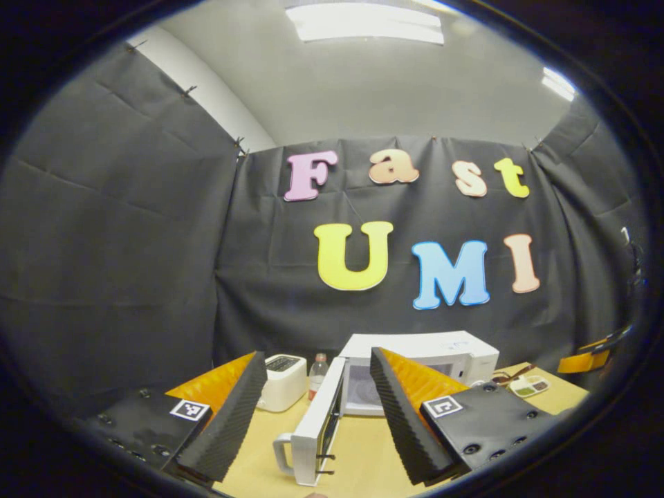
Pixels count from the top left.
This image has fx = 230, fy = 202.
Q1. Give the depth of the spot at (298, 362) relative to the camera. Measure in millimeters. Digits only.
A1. 657

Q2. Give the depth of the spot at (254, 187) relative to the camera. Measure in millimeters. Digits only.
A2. 1149

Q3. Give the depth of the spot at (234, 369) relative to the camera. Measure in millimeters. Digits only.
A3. 104

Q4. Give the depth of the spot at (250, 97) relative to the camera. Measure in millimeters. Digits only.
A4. 1877

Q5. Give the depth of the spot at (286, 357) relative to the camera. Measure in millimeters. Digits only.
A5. 694

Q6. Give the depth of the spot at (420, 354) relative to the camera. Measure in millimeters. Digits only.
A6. 479

